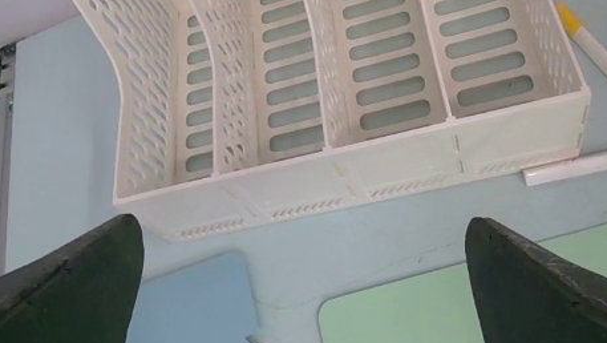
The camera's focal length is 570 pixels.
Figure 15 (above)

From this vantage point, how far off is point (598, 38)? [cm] 44.0 cm
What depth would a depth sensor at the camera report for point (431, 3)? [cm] 49.6 cm
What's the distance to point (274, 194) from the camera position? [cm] 41.7 cm
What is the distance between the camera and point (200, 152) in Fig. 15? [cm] 50.7 cm
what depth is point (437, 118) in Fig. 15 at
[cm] 45.0 cm
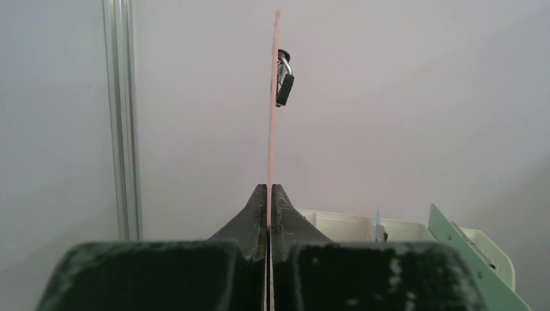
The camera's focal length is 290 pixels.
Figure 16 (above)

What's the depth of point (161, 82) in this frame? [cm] 49.5 cm
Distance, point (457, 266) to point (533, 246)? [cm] 68.4 cm
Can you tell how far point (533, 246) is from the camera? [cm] 52.1 cm
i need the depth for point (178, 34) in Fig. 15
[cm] 56.9 cm
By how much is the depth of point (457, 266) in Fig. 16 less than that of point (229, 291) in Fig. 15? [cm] 41.3 cm
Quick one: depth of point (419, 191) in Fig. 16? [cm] 51.1 cm
